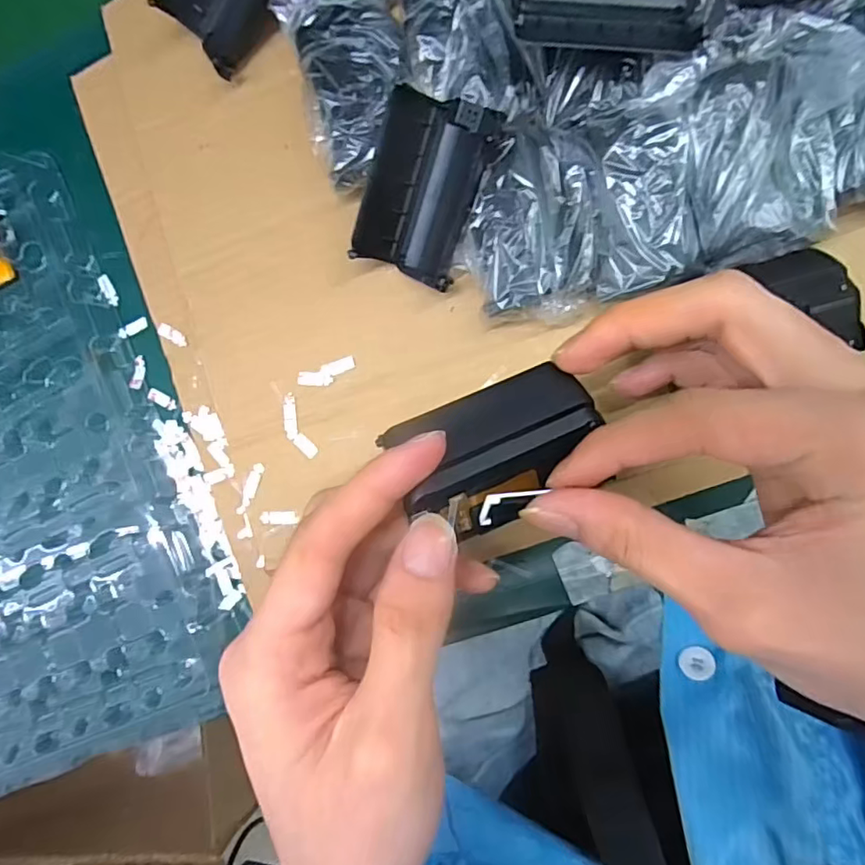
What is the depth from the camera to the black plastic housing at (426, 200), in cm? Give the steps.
Edges: (461, 99), (402, 273)
Physical span across the view ≈ 7.8 cm
Apparent span = √((461 - 402)² + (273 - 99)²) = 184 px
Focal length ≈ 560 px
Distance from the camera = focal length × physical span / apparent span = 560 × 7.8 / 184 = 23.7 cm
